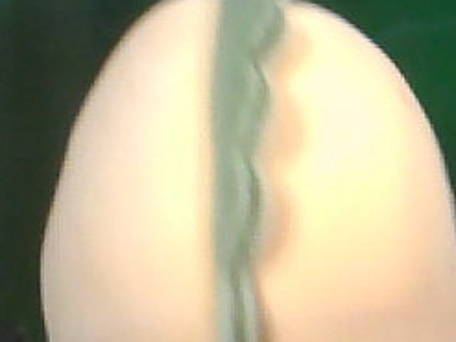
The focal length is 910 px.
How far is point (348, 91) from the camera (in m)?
0.148
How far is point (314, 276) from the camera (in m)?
0.133
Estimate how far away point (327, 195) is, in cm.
13.7
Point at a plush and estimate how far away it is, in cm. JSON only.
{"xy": [333, 281], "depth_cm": 13.4}
